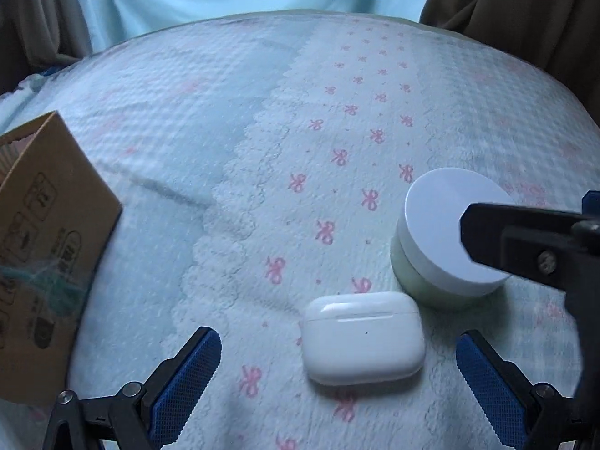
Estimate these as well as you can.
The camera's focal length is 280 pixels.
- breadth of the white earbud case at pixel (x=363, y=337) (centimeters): 5.7
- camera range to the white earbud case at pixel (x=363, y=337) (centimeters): 12.0
